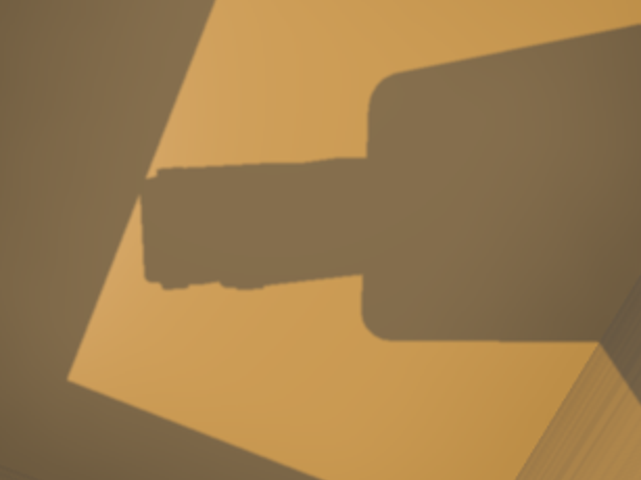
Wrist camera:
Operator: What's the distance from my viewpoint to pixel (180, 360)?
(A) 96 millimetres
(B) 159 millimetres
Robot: B
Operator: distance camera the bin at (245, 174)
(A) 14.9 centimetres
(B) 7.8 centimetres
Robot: A
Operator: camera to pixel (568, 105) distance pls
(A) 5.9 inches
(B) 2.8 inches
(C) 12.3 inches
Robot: A
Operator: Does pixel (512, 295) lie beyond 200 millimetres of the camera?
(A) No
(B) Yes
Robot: A
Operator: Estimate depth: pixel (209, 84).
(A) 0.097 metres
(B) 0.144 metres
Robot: B
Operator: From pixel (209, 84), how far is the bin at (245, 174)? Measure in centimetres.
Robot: 1.8 centimetres
